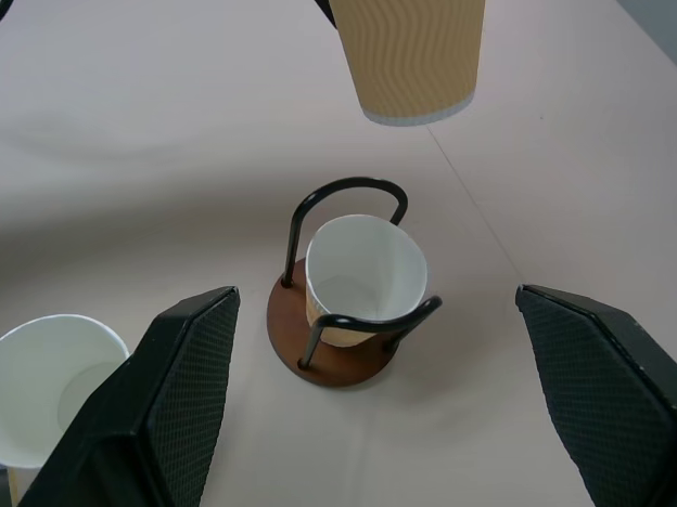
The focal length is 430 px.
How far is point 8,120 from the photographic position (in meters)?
0.359

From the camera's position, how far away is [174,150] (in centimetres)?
37.4

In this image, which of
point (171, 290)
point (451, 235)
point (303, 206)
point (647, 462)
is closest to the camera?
point (647, 462)

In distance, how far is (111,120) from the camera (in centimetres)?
37.6

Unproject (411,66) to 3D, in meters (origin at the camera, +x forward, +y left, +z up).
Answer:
(0.173, -0.029, 0.075)

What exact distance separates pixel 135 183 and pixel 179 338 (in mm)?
327

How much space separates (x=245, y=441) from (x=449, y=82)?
253 millimetres

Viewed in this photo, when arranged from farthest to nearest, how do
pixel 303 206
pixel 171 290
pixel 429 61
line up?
pixel 171 290, pixel 303 206, pixel 429 61

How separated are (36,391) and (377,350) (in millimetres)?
217

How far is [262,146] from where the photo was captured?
1.282ft

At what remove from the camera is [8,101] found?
36.7cm

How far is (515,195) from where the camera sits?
42.6 centimetres

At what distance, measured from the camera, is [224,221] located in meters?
0.354

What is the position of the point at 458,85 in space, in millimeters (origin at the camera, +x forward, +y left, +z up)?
(183, -51, 72)

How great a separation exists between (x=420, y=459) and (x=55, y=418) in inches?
9.47

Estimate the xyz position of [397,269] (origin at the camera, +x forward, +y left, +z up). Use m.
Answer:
(0.292, -0.040, -0.011)

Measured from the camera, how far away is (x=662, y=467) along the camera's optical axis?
0.201 ft

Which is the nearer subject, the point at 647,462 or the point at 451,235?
the point at 647,462

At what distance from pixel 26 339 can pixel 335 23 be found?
0.217m

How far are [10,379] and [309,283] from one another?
0.160 m

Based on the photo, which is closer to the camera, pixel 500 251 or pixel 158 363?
pixel 158 363

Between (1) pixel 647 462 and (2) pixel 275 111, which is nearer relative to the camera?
(1) pixel 647 462

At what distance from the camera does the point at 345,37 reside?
0.584 feet
